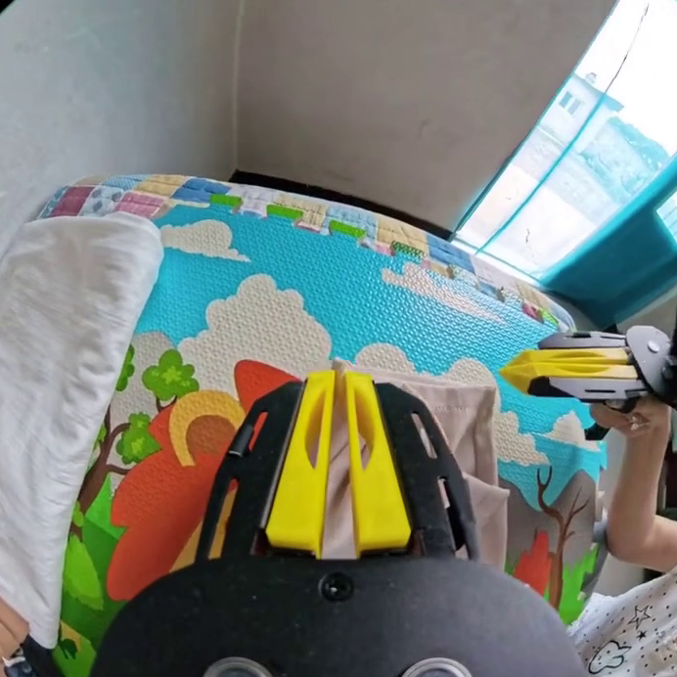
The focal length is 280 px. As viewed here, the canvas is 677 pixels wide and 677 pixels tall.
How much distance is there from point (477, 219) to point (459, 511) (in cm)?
137.5

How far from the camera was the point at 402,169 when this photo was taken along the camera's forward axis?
97.0 centimetres

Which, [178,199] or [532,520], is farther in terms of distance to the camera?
[178,199]

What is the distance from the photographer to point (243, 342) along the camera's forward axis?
22.9 centimetres

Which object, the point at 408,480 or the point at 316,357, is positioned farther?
the point at 316,357

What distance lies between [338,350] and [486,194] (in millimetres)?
1167

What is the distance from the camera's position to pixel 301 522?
59mm

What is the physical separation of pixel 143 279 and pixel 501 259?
61.90 inches

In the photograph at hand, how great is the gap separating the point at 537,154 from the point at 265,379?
4.148 feet

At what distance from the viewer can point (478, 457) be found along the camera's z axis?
0.705 feet

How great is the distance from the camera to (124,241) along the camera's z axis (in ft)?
0.590

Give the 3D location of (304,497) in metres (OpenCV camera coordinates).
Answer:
(-0.009, 0.042, 0.066)

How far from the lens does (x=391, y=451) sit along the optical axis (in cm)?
7.9

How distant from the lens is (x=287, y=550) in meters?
0.054

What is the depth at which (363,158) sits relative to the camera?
957mm

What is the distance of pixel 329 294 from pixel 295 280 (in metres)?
0.035

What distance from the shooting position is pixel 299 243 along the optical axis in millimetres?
284

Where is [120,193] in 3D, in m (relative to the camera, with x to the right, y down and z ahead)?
(-0.299, -0.210, 0.284)

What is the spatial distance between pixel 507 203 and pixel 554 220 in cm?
28.4

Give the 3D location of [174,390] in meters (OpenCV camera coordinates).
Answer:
(-0.136, 0.040, 0.203)

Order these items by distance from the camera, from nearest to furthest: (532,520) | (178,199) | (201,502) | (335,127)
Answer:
(201,502), (532,520), (178,199), (335,127)

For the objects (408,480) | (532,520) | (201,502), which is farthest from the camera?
(532,520)

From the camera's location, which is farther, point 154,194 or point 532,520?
point 154,194
